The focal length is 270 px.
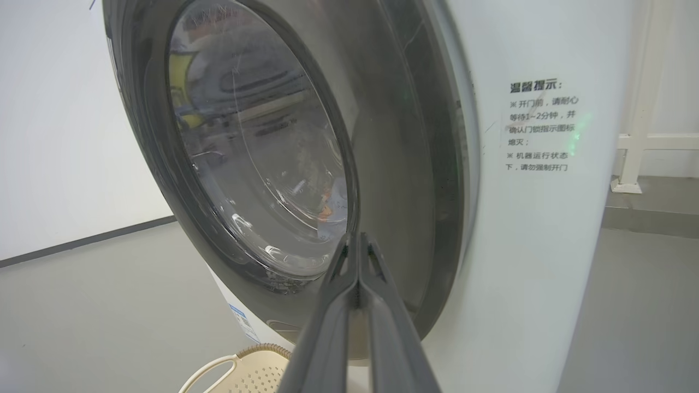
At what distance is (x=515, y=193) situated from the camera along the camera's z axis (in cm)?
12.7

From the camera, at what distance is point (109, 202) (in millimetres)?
1331

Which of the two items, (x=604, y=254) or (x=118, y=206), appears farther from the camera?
(x=118, y=206)

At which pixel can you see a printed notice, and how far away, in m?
(540,125), 0.112 m

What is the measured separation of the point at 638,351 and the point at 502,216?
591 millimetres

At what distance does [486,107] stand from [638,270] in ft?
2.612

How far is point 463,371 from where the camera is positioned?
0.643 feet

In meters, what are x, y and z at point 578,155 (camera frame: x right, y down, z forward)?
(0.097, -0.016, 0.111)

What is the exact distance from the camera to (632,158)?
24.02 inches

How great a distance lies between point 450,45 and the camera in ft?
0.346

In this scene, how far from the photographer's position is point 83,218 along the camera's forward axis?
50.27 inches

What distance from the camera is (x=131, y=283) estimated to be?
954 mm

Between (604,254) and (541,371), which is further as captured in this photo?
(604,254)

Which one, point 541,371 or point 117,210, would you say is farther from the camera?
point 117,210

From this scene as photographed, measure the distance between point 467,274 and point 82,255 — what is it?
1747mm

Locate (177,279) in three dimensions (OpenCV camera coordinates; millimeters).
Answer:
(-596, 301, 925)

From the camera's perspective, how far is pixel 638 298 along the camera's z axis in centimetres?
53.1

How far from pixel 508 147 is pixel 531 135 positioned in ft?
0.033
